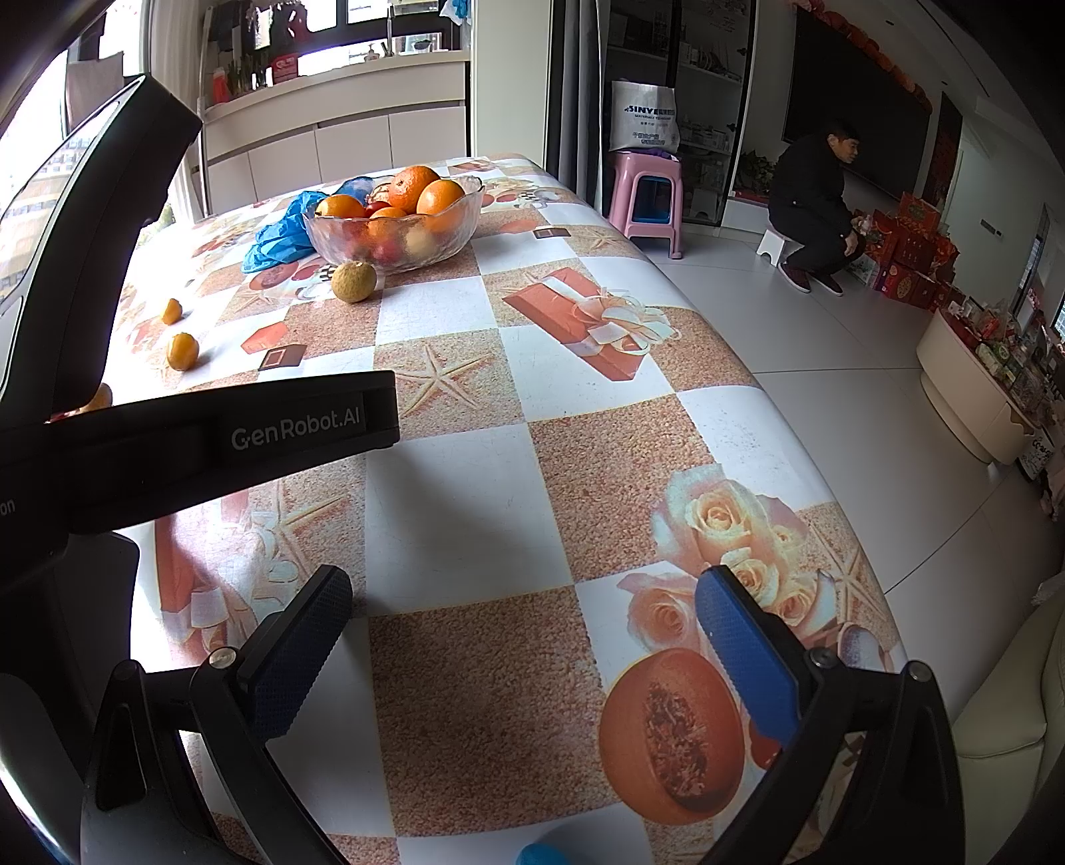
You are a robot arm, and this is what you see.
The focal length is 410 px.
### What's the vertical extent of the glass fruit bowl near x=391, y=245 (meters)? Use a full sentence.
The glass fruit bowl near x=391, y=245 stands 0.045 m high.

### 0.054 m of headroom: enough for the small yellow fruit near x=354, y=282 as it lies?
Yes.

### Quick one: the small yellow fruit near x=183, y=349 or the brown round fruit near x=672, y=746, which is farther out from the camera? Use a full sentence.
Comparing the small yellow fruit near x=183, y=349 and the brown round fruit near x=672, y=746, the more distant object is the small yellow fruit.

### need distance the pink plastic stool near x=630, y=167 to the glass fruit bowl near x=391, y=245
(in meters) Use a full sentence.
Measured point to point, the pink plastic stool near x=630, y=167 and the glass fruit bowl near x=391, y=245 are 1.540 m apart.

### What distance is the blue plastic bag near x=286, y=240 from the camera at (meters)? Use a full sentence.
Along the camera's viewing axis, the blue plastic bag near x=286, y=240 is 0.266 m out.

